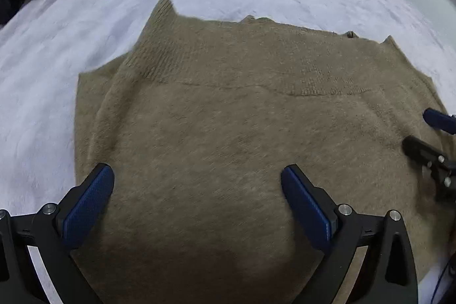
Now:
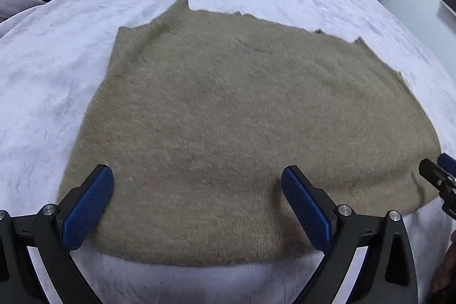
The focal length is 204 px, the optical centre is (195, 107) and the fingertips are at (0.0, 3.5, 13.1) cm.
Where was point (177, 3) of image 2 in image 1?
[157, 16]
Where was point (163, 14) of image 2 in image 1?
[140, 41]
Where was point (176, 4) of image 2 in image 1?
[156, 19]
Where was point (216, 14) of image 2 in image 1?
[220, 25]
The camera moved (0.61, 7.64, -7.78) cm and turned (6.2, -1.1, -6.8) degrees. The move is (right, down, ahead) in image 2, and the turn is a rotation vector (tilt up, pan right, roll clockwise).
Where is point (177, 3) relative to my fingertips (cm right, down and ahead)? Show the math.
Same point in image 1: (157, 16)
Lens distortion: too large to triangulate
Depth by eye ~ 23.7 cm
Right of the camera ~ -2.4 cm
Down from the camera ~ -13.3 cm
From the fingertips = (right, down, depth) - fingertips = (-2.4, -13.3, 23.7) - (0.0, 3.5, 13.1) = (-2.4, -16.8, 10.6) cm
Between the fingers? no
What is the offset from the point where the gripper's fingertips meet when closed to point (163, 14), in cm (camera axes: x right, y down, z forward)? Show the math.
Same point in image 1: (140, 41)
Lens distortion: too large to triangulate
Depth by eye ~ 21.9 cm
Right of the camera ~ -3.8 cm
Down from the camera ~ -10.8 cm
From the fingertips = (right, down, depth) - fingertips = (-3.8, -10.8, 21.9) - (0.0, 3.5, 13.1) = (-3.8, -14.3, 8.8) cm
Between the fingers? no
